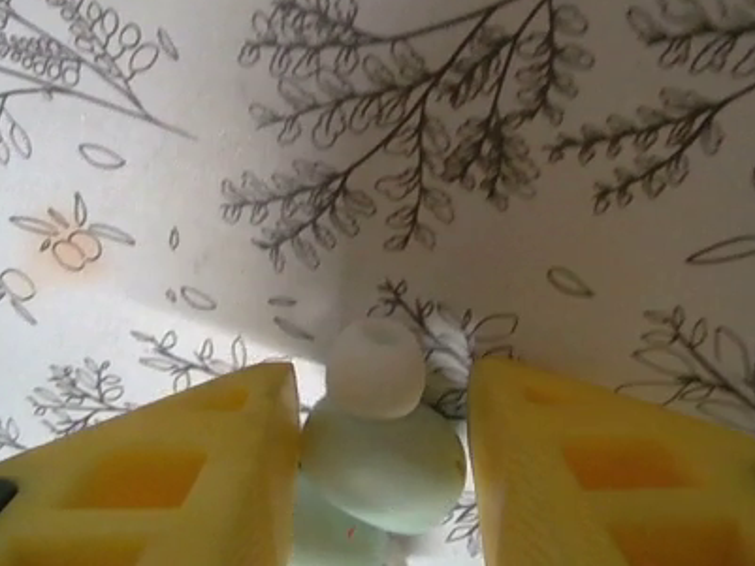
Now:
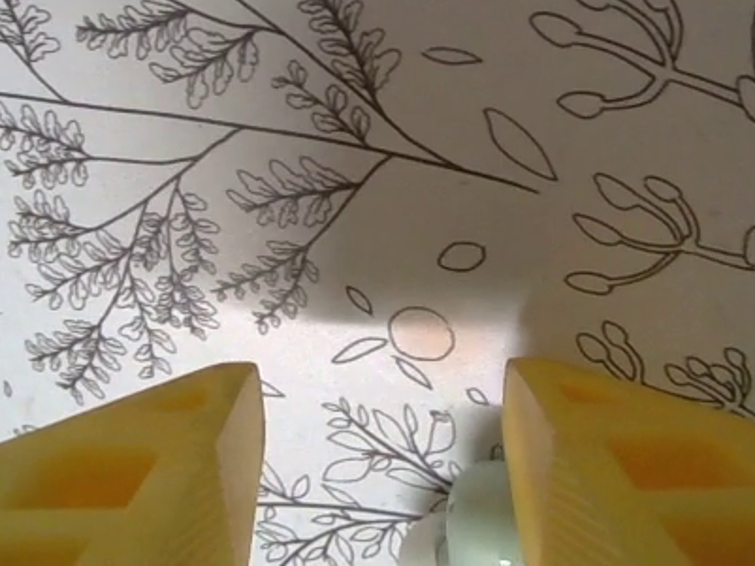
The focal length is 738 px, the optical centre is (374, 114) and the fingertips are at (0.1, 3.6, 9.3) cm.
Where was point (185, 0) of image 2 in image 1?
out of view
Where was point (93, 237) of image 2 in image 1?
[383, 51]
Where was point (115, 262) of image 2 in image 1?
[406, 90]
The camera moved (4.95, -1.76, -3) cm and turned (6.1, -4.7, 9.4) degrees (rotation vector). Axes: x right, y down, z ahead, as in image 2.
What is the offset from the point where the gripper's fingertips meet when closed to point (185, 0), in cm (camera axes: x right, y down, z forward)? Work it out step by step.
In image 1: out of view, so can't triangulate
Depth ≈ 9.3 cm
Right of the camera = (x − centre x) × depth / focal length = (185 − 374) × 9.3 / 738 = -2.4 cm
Down from the camera = (y − centre y) × depth / focal length = (0 − 114) × 9.3 / 738 = -1.4 cm
From the fingertips = (right, down, depth) − fingertips = (-2.4, -1.4, 9.3) − (0.1, 3.6, 9.3) = (-2.5, -5.0, 0.0) cm
Would the fingertips close on that exact spot? no
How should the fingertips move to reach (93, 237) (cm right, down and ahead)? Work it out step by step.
In image 1: (383, 51)
Lens distortion: small
With the camera's turn undone = (383, 51) rotated by (-6.1, 4.7, -9.4) degrees = (439, 124)
Shift in x = 439 − 93 = 346 px
Pixels from centre = 439 − 374 = 65 px
Depth = (focal length × move right − pixels from centre × move ahead) / shift = (738 × 4.95 − 65 × (-3)) / 346 = (3653.1 − (-195)) / 346 = 3848.1 / 346 = 11.1 cm
Right of the camera = (x − centre x) × depth / focal length = (93 − 374) × 11.1 / 738 = -4.2 cm
Down from the camera = (y − centre y) × depth / focal length = (237 − 114) × 11.1 / 738 = 1.8 cm
From the fingertips = (right, down, depth) − fingertips = (-4.2, 1.8, 11.1) − (0.1, 3.6, 9.3) = (-4.3, -1.8, 1.8) cm
Would the fingertips close on that exact spot? no
